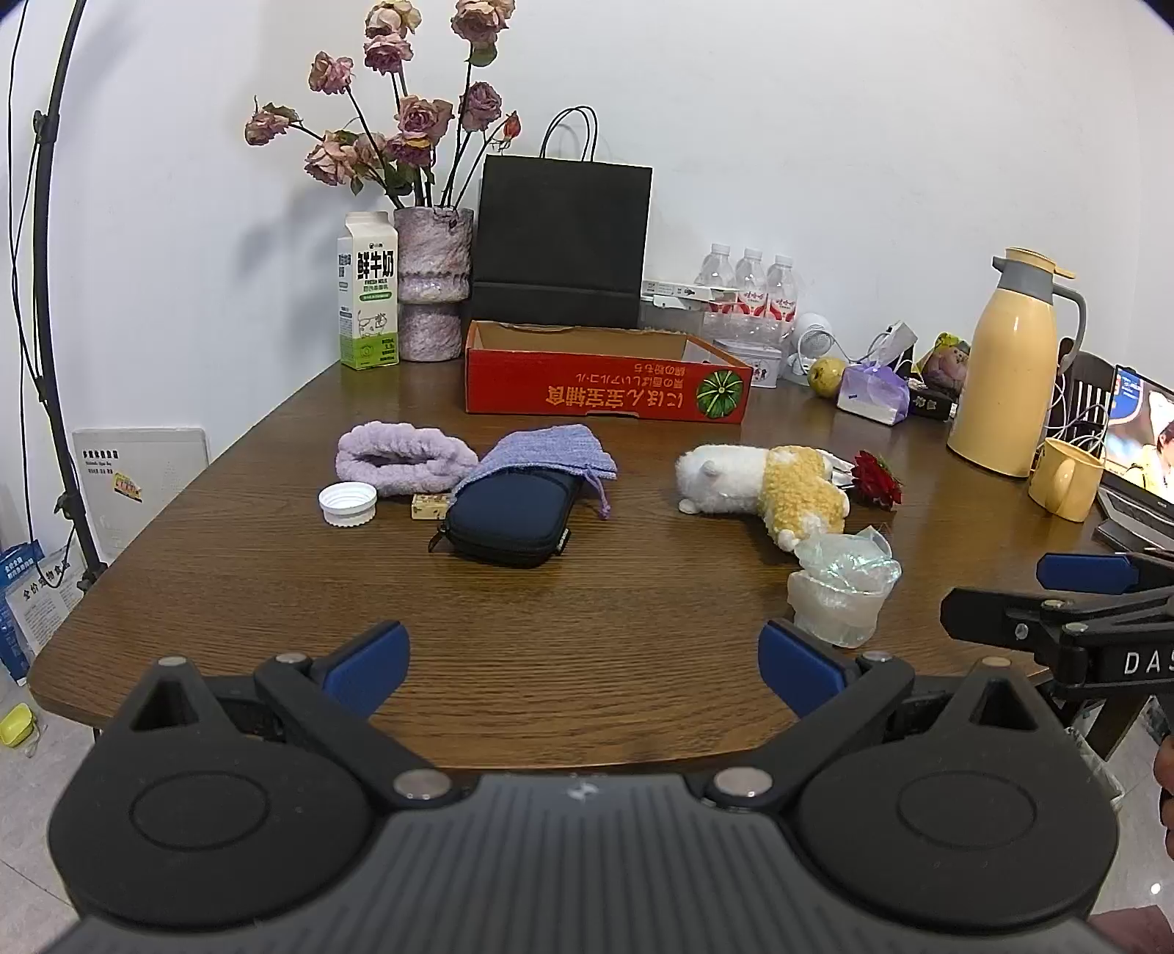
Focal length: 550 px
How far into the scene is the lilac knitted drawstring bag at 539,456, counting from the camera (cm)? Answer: ~38.3 cm.
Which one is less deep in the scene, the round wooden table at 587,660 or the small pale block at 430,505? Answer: The round wooden table.
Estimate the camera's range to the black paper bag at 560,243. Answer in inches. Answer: ~29.6 in.
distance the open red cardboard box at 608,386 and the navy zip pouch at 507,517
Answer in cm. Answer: ~30.0 cm.
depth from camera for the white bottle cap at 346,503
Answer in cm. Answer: ~34.2 cm.
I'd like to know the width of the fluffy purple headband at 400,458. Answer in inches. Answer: ~2.0 in.
